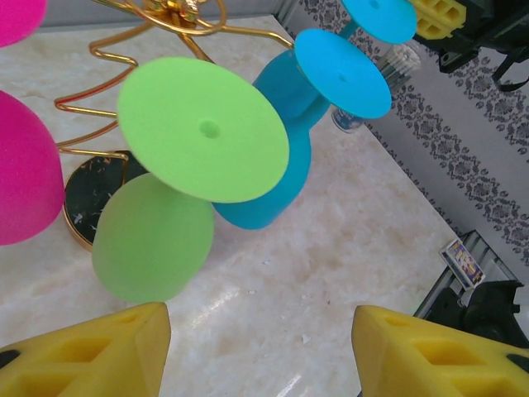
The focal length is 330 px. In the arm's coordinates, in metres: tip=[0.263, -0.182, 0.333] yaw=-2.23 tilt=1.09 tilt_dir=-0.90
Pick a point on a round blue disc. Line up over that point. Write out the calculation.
Round blue disc: pixel (335, 66)
Going straight down, the gripper lands at: (129, 386)
Error right in the image ≈ 0.055 m
Error up in the image ≈ 0.166 m
Image right, in the arm's axes = (cos(yaw), sin(yaw)) = (cos(-2.23), sin(-2.23)) = (-0.612, -0.790)
Image up, in the arm's axes = (-sin(yaw), cos(yaw)) = (0.790, -0.612)
Move = error right * image right + error up * image up = 0.055 * (-0.612, -0.790) + 0.166 * (0.790, -0.612) = (0.097, -0.145) m
Goal = tip + move = (0.263, -0.182) + (0.097, -0.145) = (0.360, -0.327) m
Distance to move = sqrt(0.097^2 + (-0.145)^2) = 0.174 m
Lined up before moving (within 0.02 m)? 0.174 >= 0.02, so no
